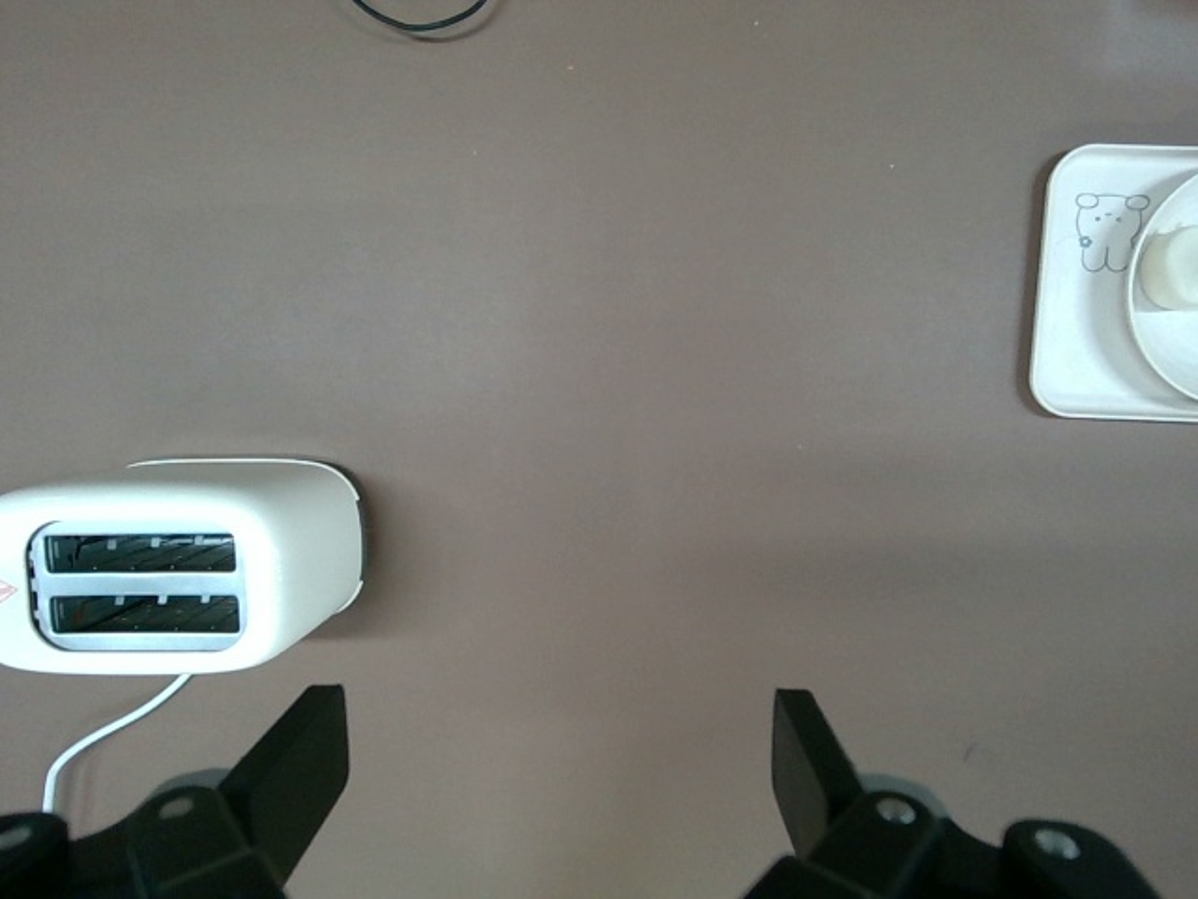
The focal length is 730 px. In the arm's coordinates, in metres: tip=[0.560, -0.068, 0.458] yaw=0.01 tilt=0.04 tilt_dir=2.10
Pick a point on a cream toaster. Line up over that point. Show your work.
Cream toaster: at (171, 570)
Where the gripper would land: (604, 501)
Gap right in the image ≈ -0.270 m
Gap up in the image ≈ -0.019 m
Image right, in the arm's axes = (cos(yaw), sin(yaw)) = (cos(0.01), sin(0.01)) = (1.000, 0.010)
Image up, in the arm's axes = (-sin(yaw), cos(yaw)) = (-0.010, 1.000)
Move = gap right × image right + gap up × image up = -0.270 × (1.000, 0.010) + (-0.019) × (-0.010, 1.000) = (-0.270, -0.022) m
Target = tip + move = (0.560, -0.068) + (-0.270, -0.022) = (0.290, -0.090) m
Length of the move = √((-0.270)² + (-0.022)²) = 0.271 m
Lined up already (within 0.02 m)? 0.271 ≥ 0.02, so no
